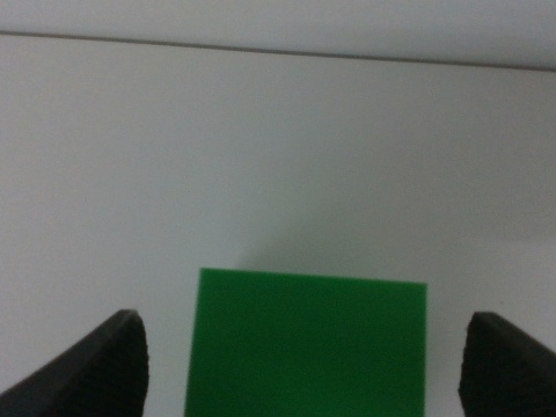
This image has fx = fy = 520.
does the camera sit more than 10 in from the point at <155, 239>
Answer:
no
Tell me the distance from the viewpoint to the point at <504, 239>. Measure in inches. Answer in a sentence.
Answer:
From the viewpoint of this photo, the point at <504, 239> is 6.4 in away.
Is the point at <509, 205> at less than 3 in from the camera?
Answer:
no
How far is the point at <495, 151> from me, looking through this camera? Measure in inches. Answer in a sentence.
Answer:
From where the picture was taken, the point at <495, 151> is about 6.6 in away.
